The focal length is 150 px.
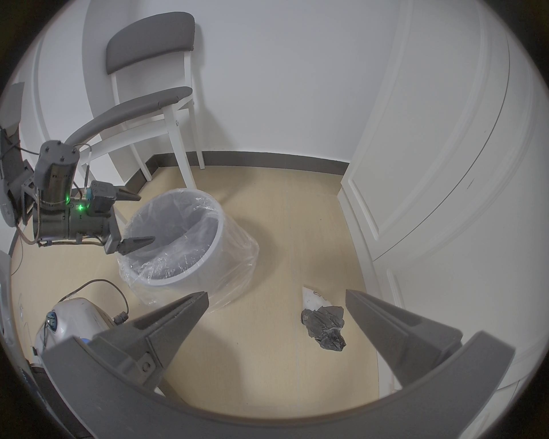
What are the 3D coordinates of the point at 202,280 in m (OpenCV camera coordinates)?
(-0.126, 0.104, 0.234)

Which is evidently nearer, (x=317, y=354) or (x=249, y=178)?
(x=317, y=354)

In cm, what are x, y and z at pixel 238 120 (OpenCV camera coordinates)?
(-17.3, -48.1, 61.6)

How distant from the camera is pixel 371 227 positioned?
0.44 metres

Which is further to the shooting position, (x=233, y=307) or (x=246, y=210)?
(x=246, y=210)

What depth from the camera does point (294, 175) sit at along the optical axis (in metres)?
0.81

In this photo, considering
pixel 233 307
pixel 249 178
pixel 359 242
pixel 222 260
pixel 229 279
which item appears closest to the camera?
pixel 222 260

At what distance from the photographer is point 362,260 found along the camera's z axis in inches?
19.37

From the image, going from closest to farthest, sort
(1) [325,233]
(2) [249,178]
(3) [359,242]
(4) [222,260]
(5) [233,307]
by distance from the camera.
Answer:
(4) [222,260], (5) [233,307], (3) [359,242], (1) [325,233], (2) [249,178]

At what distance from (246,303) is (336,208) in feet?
1.84

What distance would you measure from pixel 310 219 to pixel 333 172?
0.44 metres

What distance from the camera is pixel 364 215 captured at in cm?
47.5

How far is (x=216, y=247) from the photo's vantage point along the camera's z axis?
9.47 inches

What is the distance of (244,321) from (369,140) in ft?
2.33

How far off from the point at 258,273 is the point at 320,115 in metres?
0.73

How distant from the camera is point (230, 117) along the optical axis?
60.0 cm

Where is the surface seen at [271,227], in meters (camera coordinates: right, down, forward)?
(-0.011, 0.025, 0.574)

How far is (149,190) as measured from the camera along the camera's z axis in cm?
63.2

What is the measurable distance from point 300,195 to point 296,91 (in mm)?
479

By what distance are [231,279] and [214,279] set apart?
61 mm

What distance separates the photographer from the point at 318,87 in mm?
490

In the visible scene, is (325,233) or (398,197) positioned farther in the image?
(325,233)

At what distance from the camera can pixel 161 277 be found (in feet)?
0.71
